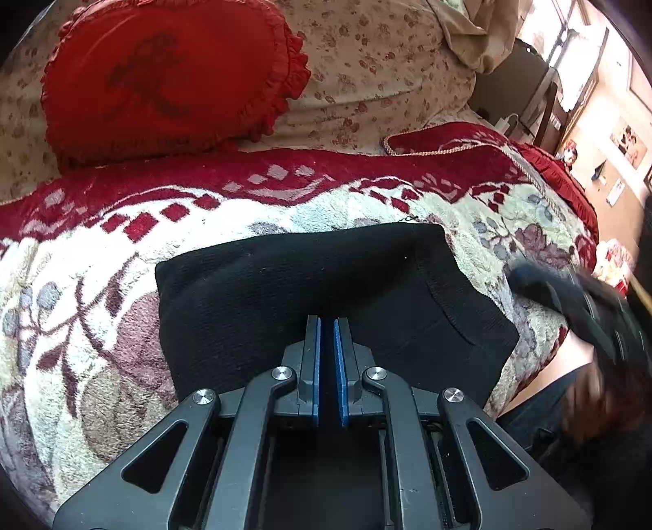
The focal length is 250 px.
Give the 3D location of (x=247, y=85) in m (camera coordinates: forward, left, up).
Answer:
(0.265, 0.102, 0.248)

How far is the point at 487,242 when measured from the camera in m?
0.303

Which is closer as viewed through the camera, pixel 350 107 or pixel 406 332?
pixel 406 332

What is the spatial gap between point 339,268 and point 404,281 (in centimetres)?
4.4

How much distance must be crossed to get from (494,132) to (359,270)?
758 mm

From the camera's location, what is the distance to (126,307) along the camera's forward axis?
4.76 inches

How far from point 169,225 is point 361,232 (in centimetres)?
14.3

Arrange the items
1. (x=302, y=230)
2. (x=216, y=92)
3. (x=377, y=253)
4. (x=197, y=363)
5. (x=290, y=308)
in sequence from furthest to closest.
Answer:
(x=216, y=92) → (x=302, y=230) → (x=377, y=253) → (x=290, y=308) → (x=197, y=363)

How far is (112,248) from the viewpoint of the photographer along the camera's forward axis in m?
0.136

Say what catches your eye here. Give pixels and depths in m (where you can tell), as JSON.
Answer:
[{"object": "red frilled cushion", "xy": [163, 82], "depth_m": 0.193}, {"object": "black pants", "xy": [285, 294], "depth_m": 0.109}, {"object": "patterned blanket", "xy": [82, 285]}]

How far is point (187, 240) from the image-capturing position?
162 mm

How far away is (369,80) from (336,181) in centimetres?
37.2

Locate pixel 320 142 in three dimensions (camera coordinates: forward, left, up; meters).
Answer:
(0.451, 0.004, 0.246)

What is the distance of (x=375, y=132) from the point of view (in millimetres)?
493

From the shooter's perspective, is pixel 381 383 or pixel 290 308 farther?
pixel 290 308

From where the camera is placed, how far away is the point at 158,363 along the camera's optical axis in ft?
0.365

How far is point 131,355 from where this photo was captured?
4.20 inches

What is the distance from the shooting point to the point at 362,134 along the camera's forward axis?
0.483 metres
